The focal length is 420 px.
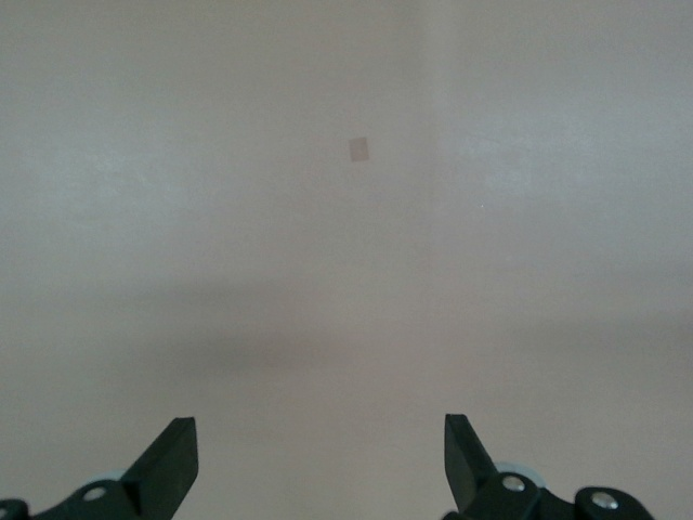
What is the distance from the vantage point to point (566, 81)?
1.721 feet

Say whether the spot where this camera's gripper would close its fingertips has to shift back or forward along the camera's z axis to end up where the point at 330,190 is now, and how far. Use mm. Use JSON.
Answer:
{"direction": "forward", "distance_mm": 391}

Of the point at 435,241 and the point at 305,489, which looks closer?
the point at 435,241

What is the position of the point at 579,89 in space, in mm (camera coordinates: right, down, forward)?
(290, -221, 525)

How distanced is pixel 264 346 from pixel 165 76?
1.256ft

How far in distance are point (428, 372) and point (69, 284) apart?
0.519m

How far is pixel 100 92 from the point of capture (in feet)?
1.806

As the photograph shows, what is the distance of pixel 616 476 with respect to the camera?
59.2 centimetres

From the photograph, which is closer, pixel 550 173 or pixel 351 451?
pixel 550 173

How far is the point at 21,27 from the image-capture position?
54.3cm

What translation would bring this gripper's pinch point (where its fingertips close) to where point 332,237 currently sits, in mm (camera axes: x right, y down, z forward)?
(-12, -98, 399)

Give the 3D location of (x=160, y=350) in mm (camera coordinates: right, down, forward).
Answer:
(-269, 122, 595)

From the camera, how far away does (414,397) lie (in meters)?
0.588

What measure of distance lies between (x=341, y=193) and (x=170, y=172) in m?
0.232

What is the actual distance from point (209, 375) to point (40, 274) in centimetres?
27.7

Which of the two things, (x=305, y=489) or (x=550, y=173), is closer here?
(x=550, y=173)

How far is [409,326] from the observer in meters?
0.575

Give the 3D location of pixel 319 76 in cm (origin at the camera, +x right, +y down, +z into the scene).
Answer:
(-3.8, -24.2, 53.6)

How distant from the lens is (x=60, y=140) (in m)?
0.561

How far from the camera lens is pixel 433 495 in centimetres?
60.8

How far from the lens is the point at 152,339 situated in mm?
593

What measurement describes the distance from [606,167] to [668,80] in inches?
4.89

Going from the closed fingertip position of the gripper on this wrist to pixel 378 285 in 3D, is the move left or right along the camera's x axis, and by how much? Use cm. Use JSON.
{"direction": "right", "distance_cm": 4.9}

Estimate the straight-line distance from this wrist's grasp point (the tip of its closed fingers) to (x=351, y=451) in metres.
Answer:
0.485

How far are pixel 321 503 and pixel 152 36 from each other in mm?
687
